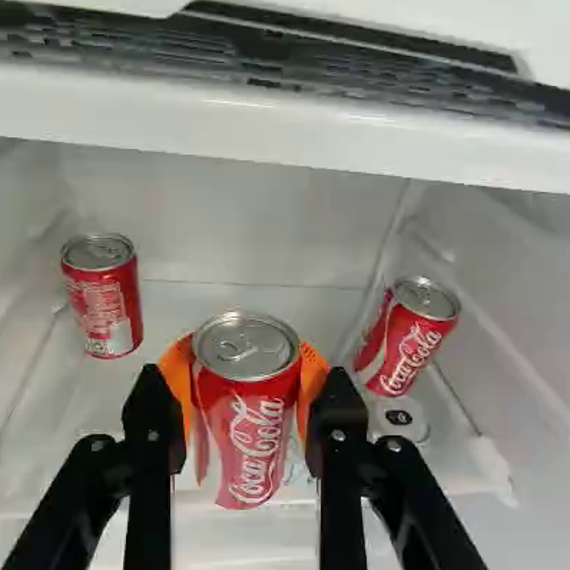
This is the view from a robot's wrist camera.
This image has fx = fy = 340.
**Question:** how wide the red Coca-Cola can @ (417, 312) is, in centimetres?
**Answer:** 5.1 centimetres

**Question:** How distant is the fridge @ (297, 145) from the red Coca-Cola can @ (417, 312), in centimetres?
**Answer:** 21.1 centimetres

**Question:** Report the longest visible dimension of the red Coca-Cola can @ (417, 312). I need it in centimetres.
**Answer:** 10.8 centimetres

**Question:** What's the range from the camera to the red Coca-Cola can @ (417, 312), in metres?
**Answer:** 0.260 metres

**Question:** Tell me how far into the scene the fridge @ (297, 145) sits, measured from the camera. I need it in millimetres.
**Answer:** 92 millimetres

